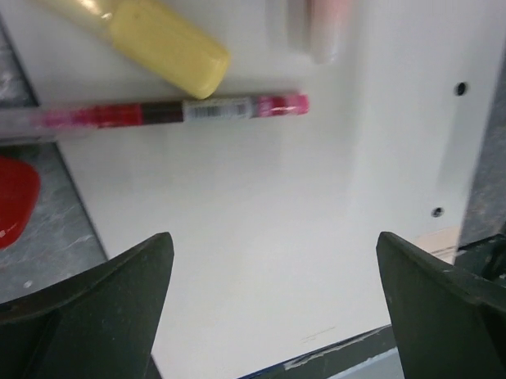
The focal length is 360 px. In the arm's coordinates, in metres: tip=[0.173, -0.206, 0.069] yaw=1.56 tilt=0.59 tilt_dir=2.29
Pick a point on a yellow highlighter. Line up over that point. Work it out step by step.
Yellow highlighter: at (149, 33)
Going straight down, the gripper lands at: (232, 192)
Gap right in the image ~ -0.032 m
Gap up in the image ~ 0.080 m
Image right, in the arm's axes = (cos(yaw), sin(yaw)) = (cos(1.56), sin(1.56)) = (0.011, 1.000)
Image up, in the arm's axes = (-sin(yaw), cos(yaw)) = (-1.000, 0.011)
Move = gap right * image right + gap up * image up = -0.032 * (0.011, 1.000) + 0.080 * (-1.000, 0.011) = (-0.080, -0.031) m
New position = tip + move = (0.173, -0.206) + (-0.080, -0.031) = (0.093, -0.237) m
Length of the move = sqrt((-0.080)**2 + (-0.031)**2) = 0.086 m
Already lined up (within 0.02 m)? 0.086 >= 0.02, so no
